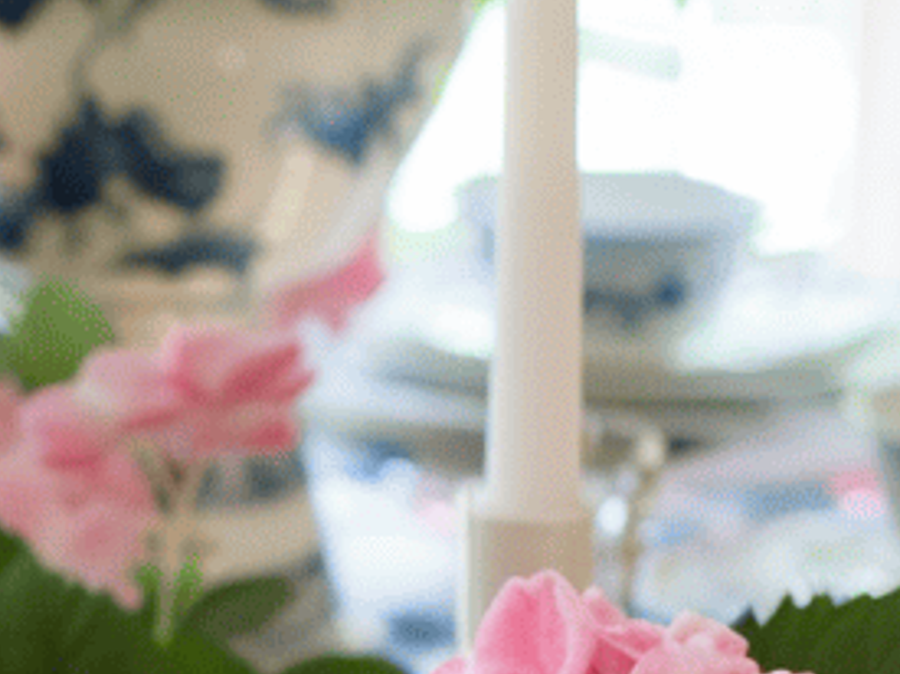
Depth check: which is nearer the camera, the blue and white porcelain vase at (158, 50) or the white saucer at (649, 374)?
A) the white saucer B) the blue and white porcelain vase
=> B
